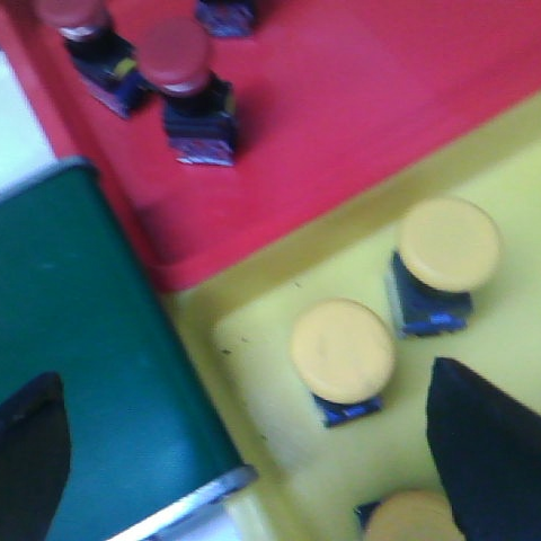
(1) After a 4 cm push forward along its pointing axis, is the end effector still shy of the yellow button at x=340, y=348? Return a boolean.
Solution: True
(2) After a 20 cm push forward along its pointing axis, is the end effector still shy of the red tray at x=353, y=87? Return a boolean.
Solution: True
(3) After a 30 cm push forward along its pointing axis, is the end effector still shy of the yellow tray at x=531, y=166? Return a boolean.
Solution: False
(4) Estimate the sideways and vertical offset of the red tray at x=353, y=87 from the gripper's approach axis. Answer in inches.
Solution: right: 2.5 and up: 1.9
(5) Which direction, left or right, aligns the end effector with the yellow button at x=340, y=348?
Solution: right
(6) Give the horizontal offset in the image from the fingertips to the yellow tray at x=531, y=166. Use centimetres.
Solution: right: 15.3
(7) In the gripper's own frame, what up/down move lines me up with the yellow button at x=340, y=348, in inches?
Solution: down: 1.2
